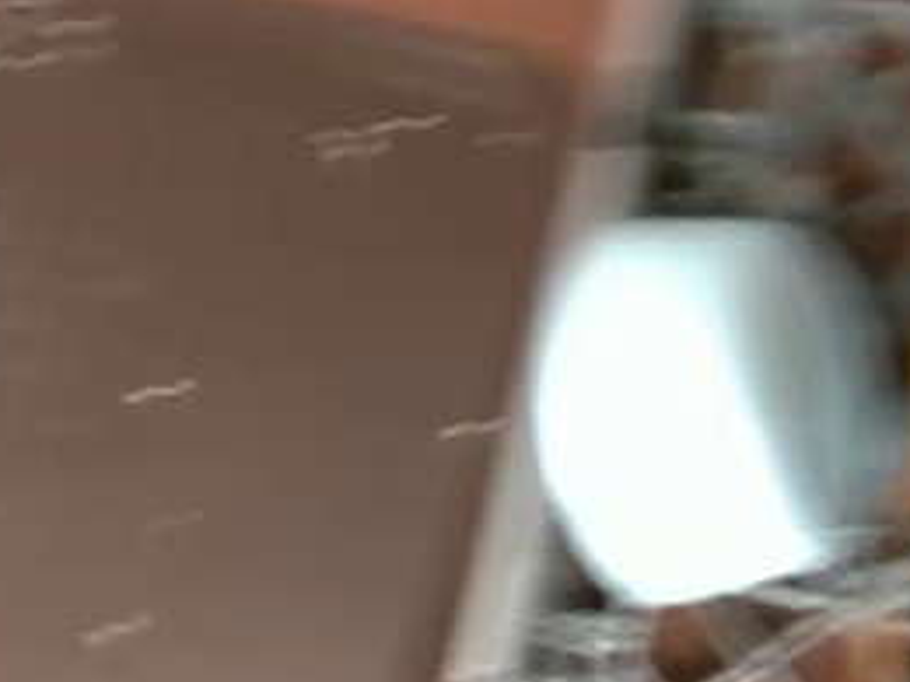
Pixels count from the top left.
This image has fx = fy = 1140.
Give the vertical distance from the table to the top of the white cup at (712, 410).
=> Approximately 133 millimetres
